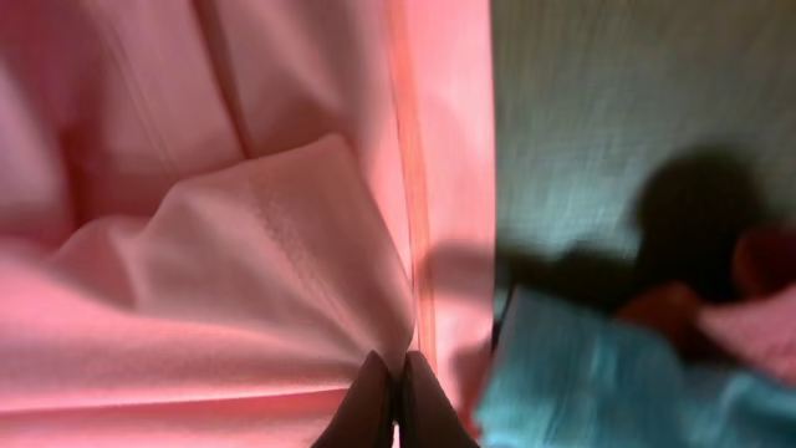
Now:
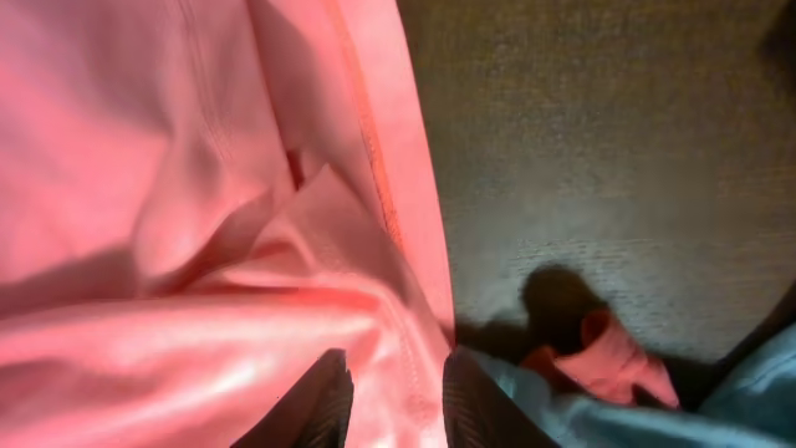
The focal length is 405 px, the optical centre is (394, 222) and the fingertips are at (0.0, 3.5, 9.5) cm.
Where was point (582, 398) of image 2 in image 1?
[740, 374]
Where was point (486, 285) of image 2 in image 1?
[575, 190]
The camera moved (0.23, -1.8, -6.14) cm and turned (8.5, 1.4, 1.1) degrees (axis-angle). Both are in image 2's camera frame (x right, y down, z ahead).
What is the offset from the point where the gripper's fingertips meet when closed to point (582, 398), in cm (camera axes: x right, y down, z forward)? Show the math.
Same point in image 1: (740, 374)
Lens distortion: small
With the camera's turn undone = (740, 374) rotated by (-8.5, -1.4, -1.1) degrees = (750, 436)
Shift in x = 750 - 582 = 168 px
Pixels from centre = 750 - 394 = 356 px
Depth = (focal length * move right - pixels from centre * move ahead) / shift = (405 * 0.23 - 356 * (-6.14)) / 168 = (93.15 - (-2185.84)) / 168 = 2278.99 / 168 = 13.6 cm
Right of the camera = (x - centre x) * depth / focal length = (582 - 394) * 13.6 / 405 = 6.3 cm
Down from the camera = (y - centre y) * depth / focal length = (398 - 222) * 13.6 / 405 = 5.9 cm
Offset = (right, down, depth) - fingertips = (6.3, 5.9, 13.6) - (0.0, 3.5, 9.5) = (6.3, 2.4, 4.1) cm
Is that point where the fingertips would close? no
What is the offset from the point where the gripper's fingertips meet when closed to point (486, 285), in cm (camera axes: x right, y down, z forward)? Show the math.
Same point in image 1: (575, 190)
Lens distortion: small
With the camera's turn undone = (575, 190) rotated by (-8.5, -1.4, -1.1) degrees = (563, 247)
Shift in x = 563 - 486 = 77 px
Pixels from centre = 563 - 394 = 169 px
Depth = (focal length * move right - pixels from centre * move ahead) / shift = (405 * 0.23 - 169 * (-6.14)) / 77 = (93.15 - (-1037.66)) / 77 = 1130.81 / 77 = 14.7 cm
Right of the camera = (x - centre x) * depth / focal length = (486 - 394) * 14.7 / 405 = 3.3 cm
Down from the camera = (y - centre y) * depth / focal length = (285 - 222) * 14.7 / 405 = 2.3 cm
Offset = (right, down, depth) - fingertips = (3.3, 2.3, 14.7) - (0.0, 3.5, 9.5) = (3.3, -1.2, 5.2) cm
Is that point where the fingertips would close? no
